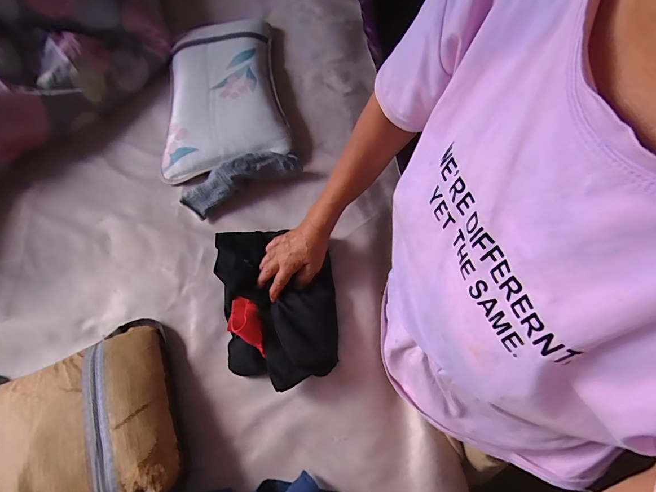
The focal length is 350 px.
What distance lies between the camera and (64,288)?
585 millimetres

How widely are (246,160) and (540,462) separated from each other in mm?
596

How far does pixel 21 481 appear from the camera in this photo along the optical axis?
1.225 feet

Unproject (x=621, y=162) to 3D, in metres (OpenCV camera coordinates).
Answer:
(0.118, -0.033, 0.146)

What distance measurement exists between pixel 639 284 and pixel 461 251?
0.10 meters

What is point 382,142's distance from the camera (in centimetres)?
44.1

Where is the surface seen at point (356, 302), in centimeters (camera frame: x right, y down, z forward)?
(4.4, 9.0, 55.4)

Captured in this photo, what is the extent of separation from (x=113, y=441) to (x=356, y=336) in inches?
13.00

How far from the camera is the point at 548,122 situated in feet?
0.58

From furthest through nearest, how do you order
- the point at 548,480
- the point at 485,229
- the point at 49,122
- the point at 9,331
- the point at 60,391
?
the point at 49,122, the point at 9,331, the point at 60,391, the point at 548,480, the point at 485,229

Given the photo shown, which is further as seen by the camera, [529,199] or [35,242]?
[35,242]

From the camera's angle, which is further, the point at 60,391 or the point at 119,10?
the point at 119,10

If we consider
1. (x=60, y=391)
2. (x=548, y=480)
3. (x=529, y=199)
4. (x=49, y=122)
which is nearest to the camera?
(x=529, y=199)

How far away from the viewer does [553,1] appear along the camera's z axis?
187mm

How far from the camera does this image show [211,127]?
2.248 ft

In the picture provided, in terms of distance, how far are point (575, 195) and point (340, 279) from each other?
42.5 cm

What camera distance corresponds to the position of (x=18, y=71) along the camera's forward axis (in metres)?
0.70

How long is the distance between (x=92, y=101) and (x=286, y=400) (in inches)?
28.95

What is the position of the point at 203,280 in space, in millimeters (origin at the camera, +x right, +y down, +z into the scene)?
(-207, 59, 580)

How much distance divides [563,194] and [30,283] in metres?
0.75

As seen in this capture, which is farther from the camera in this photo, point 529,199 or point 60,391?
point 60,391

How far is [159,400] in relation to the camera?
1.442 ft

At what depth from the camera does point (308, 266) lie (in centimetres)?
52.0
